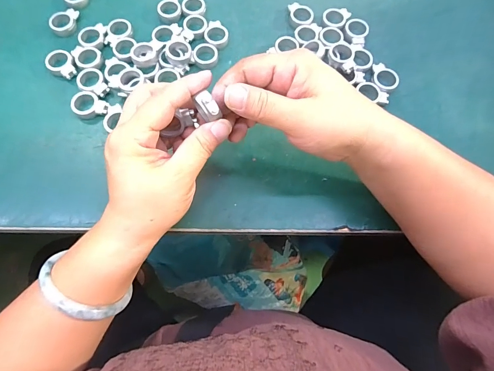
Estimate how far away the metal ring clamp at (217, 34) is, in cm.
33.4
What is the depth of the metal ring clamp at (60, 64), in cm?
31.5
